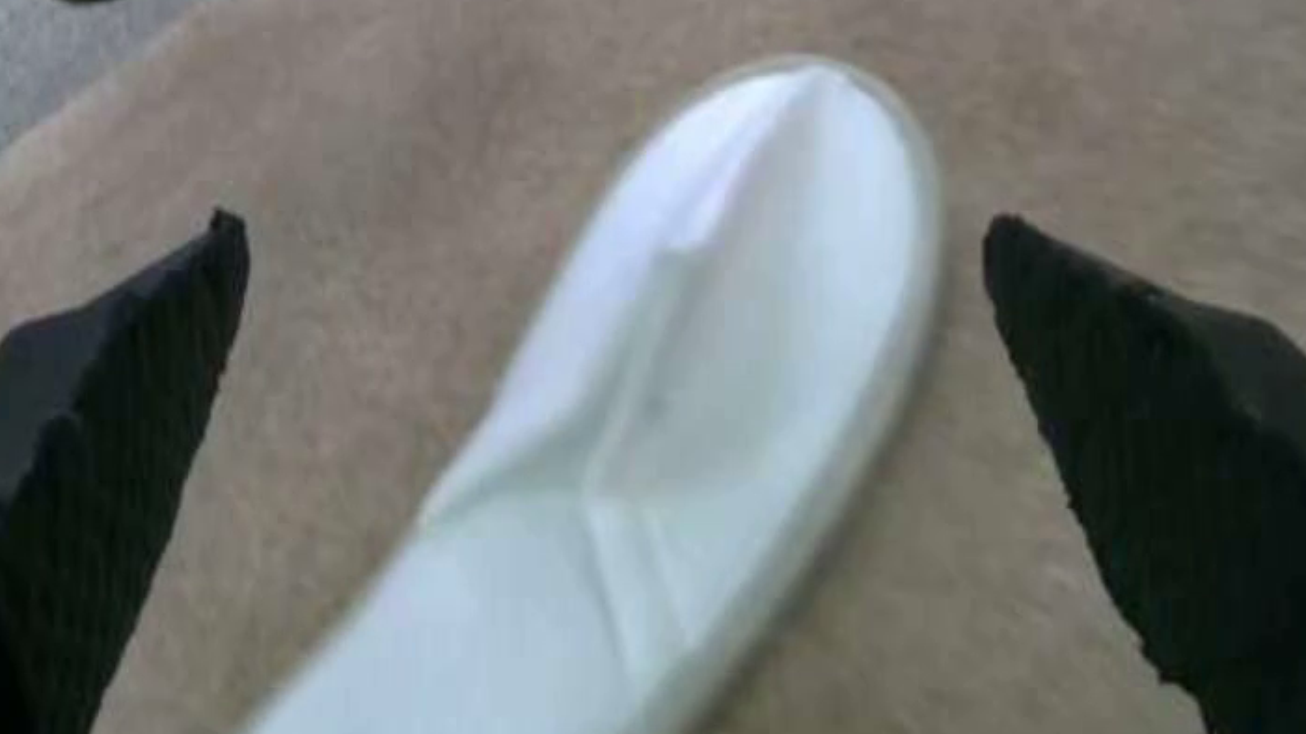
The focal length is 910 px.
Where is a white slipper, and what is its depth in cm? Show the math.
Location: (686, 425)
Endpoints: (462, 451), (743, 648)
Size in pixels = √((743 - 462)² + (648 - 451)²) = 343 px
True size ≈ 8.3 cm
Depth = focal length × true size / size in pixels = 910 × 8.3 / 343 = 22.0 cm
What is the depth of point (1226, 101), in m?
0.27
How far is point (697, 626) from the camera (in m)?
0.20
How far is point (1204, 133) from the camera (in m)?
0.26
